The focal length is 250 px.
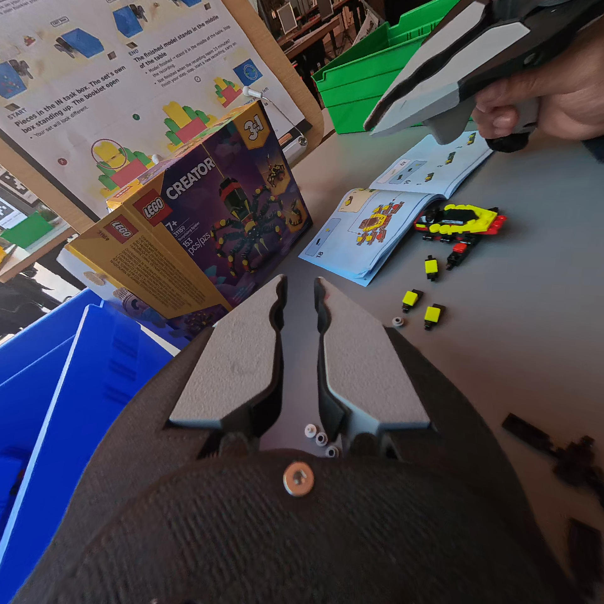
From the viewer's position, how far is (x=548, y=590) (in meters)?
0.040

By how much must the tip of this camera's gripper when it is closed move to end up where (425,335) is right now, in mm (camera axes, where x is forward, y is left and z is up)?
(25, -86, -38)

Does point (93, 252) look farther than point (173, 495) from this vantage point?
Yes

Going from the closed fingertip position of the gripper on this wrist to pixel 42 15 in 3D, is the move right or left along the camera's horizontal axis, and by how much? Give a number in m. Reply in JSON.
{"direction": "left", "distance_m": 0.249}

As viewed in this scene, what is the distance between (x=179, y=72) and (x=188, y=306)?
27.2cm

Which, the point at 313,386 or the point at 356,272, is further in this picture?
the point at 356,272

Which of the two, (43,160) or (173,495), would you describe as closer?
(173,495)

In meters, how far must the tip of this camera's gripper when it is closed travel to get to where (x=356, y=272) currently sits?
0.098

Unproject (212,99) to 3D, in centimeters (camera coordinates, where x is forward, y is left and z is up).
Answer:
(30.4, 10.7, 24.3)

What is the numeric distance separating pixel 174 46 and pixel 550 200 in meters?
0.410

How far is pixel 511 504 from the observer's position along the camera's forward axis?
1.96 inches

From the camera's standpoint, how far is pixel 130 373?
18.8 centimetres

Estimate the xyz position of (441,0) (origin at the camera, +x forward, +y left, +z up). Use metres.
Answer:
(0.409, -0.226, 0.486)

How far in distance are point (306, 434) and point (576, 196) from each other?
272 mm

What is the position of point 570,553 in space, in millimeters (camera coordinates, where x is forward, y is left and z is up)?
(96, -101, -95)

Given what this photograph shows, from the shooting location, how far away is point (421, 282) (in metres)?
0.206

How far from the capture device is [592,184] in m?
0.198

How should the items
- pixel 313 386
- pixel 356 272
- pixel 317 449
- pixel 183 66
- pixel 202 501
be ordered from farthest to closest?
pixel 183 66 > pixel 356 272 > pixel 313 386 > pixel 317 449 > pixel 202 501

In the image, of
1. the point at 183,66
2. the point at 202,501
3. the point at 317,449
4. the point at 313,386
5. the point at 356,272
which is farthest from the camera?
the point at 183,66

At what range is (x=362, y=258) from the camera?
0.239 m

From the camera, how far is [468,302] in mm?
179

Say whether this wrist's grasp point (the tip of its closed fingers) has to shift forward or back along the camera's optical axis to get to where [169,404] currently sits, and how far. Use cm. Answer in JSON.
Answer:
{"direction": "back", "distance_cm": 8.4}

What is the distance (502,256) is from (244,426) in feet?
0.714

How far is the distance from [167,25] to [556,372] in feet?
1.553

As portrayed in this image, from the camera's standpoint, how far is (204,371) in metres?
0.077

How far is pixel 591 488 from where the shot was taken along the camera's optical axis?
0.105m

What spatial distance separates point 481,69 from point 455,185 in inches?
4.11
